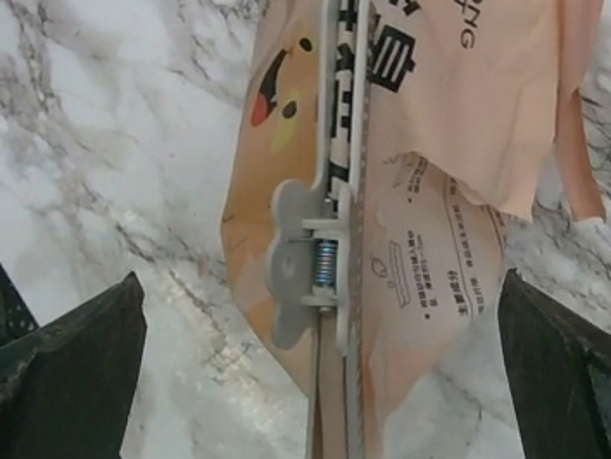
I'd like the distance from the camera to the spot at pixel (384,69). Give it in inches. 8.0 in.
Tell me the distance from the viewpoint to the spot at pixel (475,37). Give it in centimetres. 23.2 cm.
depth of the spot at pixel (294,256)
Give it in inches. 7.2 in.
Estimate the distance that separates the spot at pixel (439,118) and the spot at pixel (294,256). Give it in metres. 0.073 m.
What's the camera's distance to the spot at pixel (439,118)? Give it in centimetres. 21.8 cm.
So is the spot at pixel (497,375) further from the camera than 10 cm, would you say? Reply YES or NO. YES.
